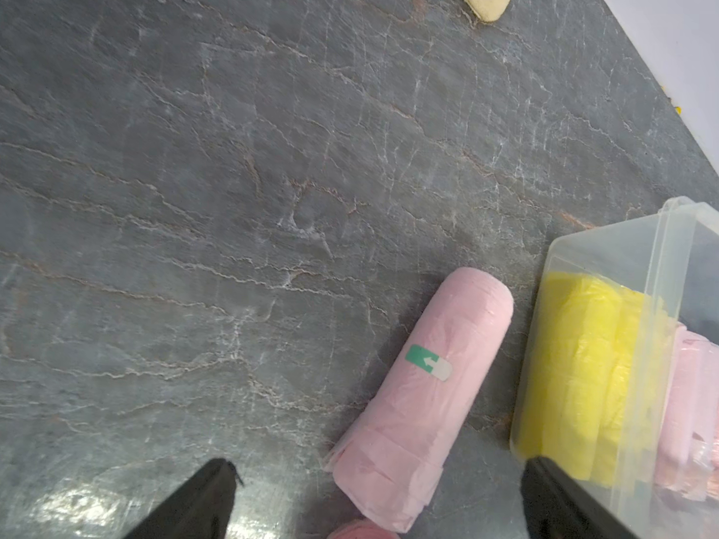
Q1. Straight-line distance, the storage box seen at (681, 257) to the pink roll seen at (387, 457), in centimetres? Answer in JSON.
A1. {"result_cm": 20}

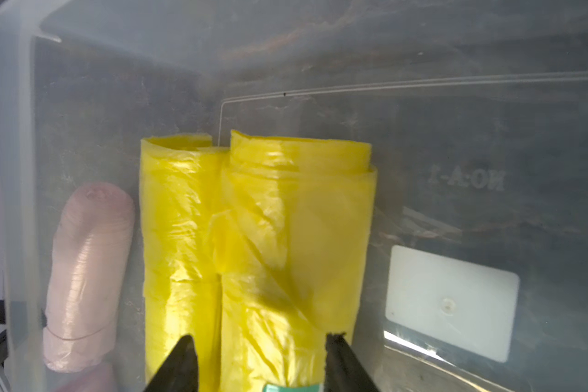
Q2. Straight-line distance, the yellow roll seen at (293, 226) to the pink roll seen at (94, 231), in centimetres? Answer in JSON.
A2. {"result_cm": 16}

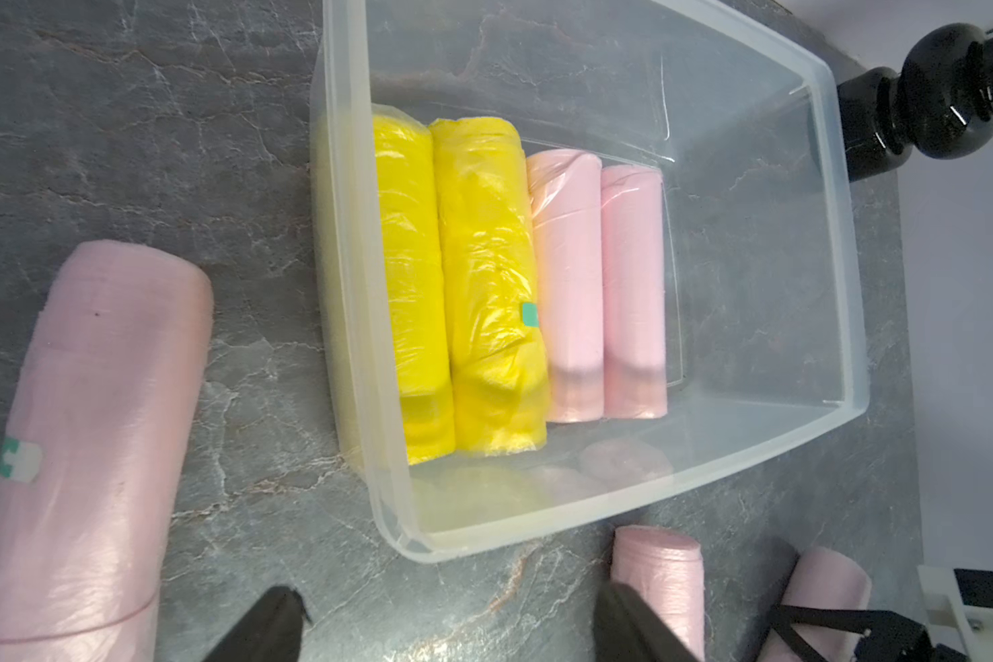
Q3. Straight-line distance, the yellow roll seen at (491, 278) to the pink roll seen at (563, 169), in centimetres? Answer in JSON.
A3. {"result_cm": 7}

